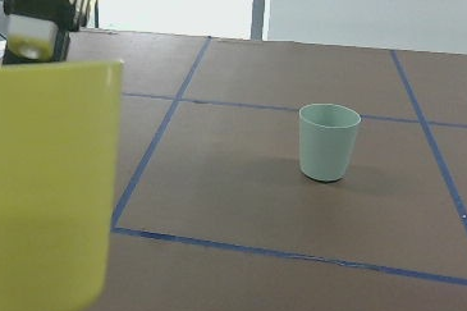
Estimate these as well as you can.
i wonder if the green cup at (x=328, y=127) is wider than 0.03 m Yes
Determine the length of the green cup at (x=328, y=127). 0.104 m
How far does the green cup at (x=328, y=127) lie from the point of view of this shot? 0.742 m
